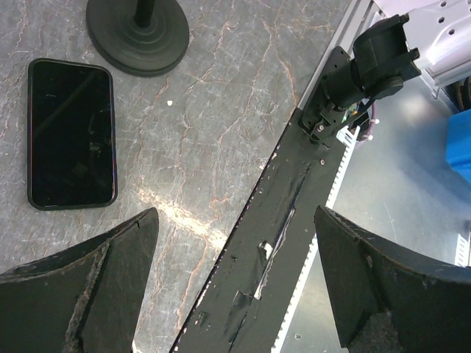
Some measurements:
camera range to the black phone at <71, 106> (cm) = 28.6
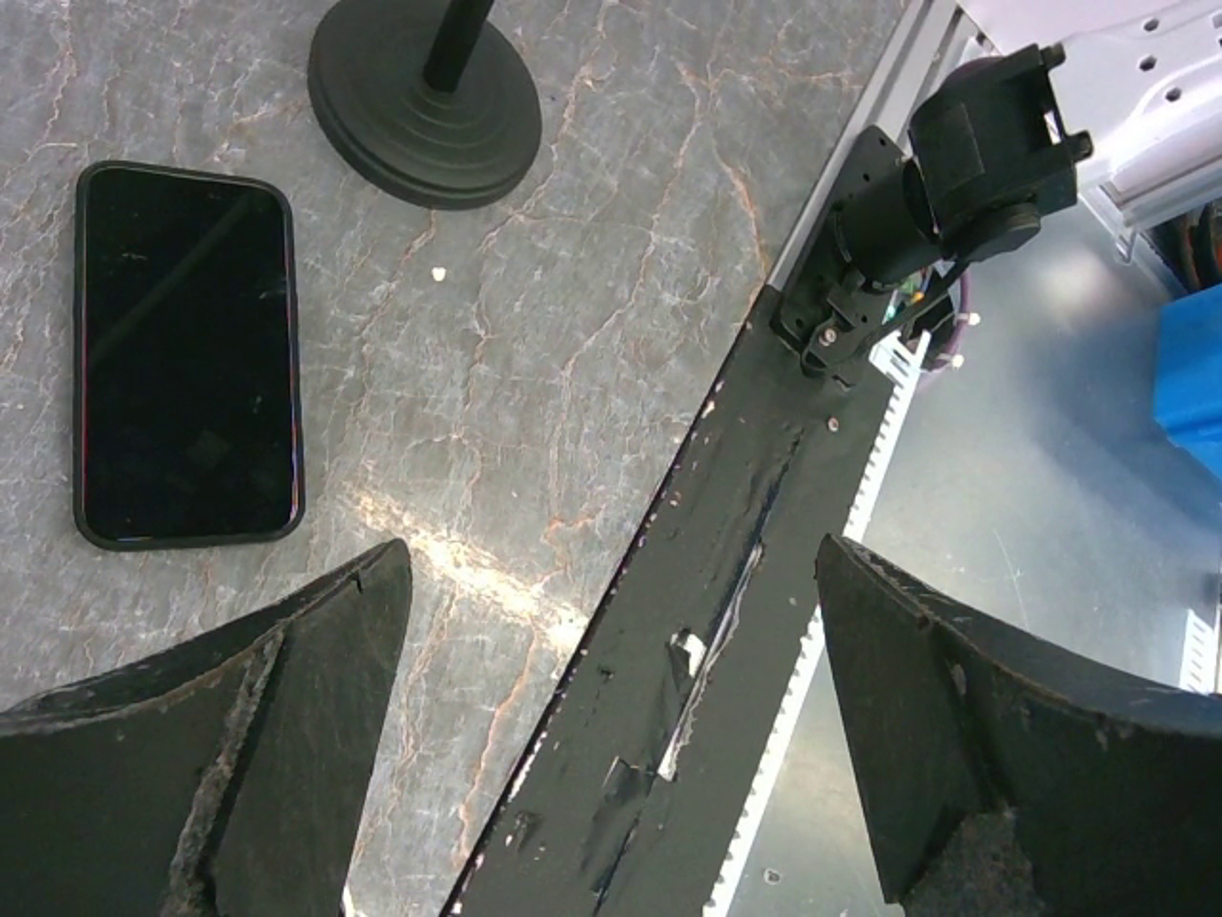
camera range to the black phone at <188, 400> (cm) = 28.1
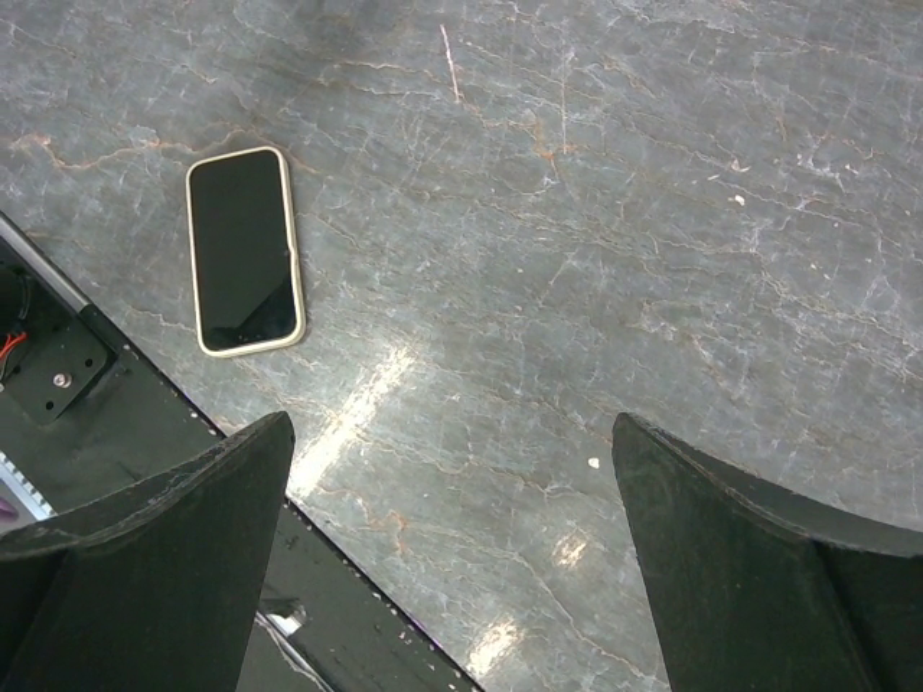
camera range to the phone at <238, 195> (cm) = 40.8
